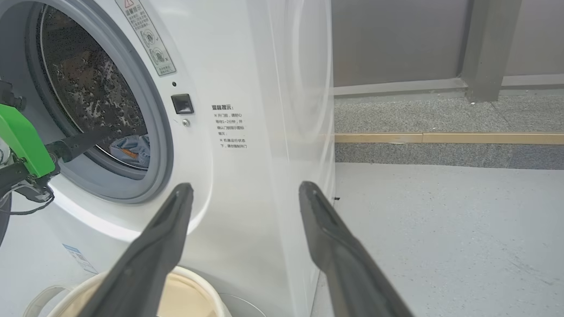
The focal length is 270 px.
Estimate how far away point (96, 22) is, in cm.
27.7
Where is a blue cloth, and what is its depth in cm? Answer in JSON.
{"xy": [129, 149], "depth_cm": 51.3}
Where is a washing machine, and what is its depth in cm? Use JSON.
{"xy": [210, 96], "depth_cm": 25.5}
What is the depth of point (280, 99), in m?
0.282
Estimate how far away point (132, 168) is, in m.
0.506
